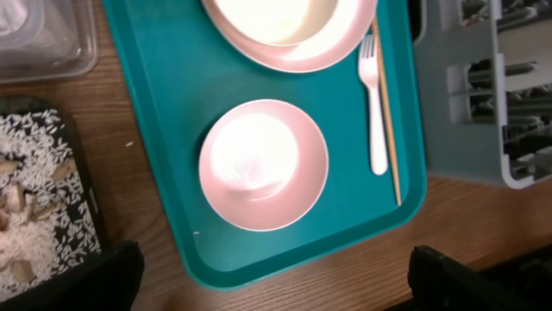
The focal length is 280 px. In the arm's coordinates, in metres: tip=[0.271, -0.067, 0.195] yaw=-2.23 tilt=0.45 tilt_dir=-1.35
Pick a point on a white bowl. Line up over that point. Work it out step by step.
White bowl: at (279, 22)
Going straight down, the gripper lands at: (217, 168)
Error right in the image ≈ 0.061 m
Error up in the image ≈ 0.146 m
Image right, in the arm's axes = (cos(yaw), sin(yaw)) = (cos(-2.23), sin(-2.23)) = (-0.612, -0.790)
Image up, in the arm's axes = (-sin(yaw), cos(yaw)) = (0.790, -0.612)
Move = error right * image right + error up * image up = 0.061 * (-0.612, -0.790) + 0.146 * (0.790, -0.612) = (0.078, -0.138) m
Goal = tip + move = (0.271, -0.067) + (0.078, -0.138) = (0.349, -0.205) m
Length of the move = sqrt(0.078^2 + (-0.138)^2) = 0.159 m
Lined up already (within 0.02 m)? 0.159 >= 0.02, so no
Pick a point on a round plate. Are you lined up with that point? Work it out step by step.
Round plate: at (261, 195)
Going straight down, the gripper lands at: (217, 168)
Error right in the image ≈ 0.045 m
Error up in the image ≈ -0.031 m
Image right, in the arm's axes = (cos(yaw), sin(yaw)) = (cos(-2.23), sin(-2.23)) = (-0.612, -0.790)
Image up, in the arm's axes = (-sin(yaw), cos(yaw)) = (0.790, -0.612)
Move = error right * image right + error up * image up = 0.045 * (-0.612, -0.790) + (-0.031) * (0.790, -0.612) = (-0.052, -0.017) m
Goal = tip + move = (0.271, -0.067) + (-0.052, -0.017) = (0.219, -0.084) m
Length of the move = sqrt((-0.052)^2 + (-0.017)^2) = 0.055 m
Lined up (within 0.02 m)? 0.055 >= 0.02, so no
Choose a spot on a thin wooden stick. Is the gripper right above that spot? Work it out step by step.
Thin wooden stick: at (392, 148)
Going straight down, the gripper lands at: (217, 168)
Error right in the image ≈ 0.209 m
Error up in the image ≈ 0.018 m
Image right, in the arm's axes = (cos(yaw), sin(yaw)) = (cos(-2.23), sin(-2.23)) = (-0.612, -0.790)
Image up, in the arm's axes = (-sin(yaw), cos(yaw)) = (0.790, -0.612)
Move = error right * image right + error up * image up = 0.209 * (-0.612, -0.790) + 0.018 * (0.790, -0.612) = (-0.114, -0.176) m
Goal = tip + move = (0.271, -0.067) + (-0.114, -0.176) = (0.157, -0.243) m
Length of the move = sqrt((-0.114)^2 + (-0.176)^2) = 0.210 m
Lined up (within 0.02 m)? 0.210 >= 0.02, so no
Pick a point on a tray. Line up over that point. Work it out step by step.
Tray: at (192, 78)
Going straight down, the gripper lands at: (217, 168)
Error right in the image ≈ -0.023 m
Error up in the image ≈ 0.088 m
Image right, in the arm's axes = (cos(yaw), sin(yaw)) = (cos(-2.23), sin(-2.23)) = (-0.612, -0.790)
Image up, in the arm's axes = (-sin(yaw), cos(yaw)) = (0.790, -0.612)
Move = error right * image right + error up * image up = -0.023 * (-0.612, -0.790) + 0.088 * (0.790, -0.612) = (0.084, -0.036) m
Goal = tip + move = (0.271, -0.067) + (0.084, -0.036) = (0.355, -0.103) m
Length of the move = sqrt(0.084^2 + (-0.036)^2) = 0.091 m
Lined up already (within 0.02 m)? 0.091 >= 0.02, so no
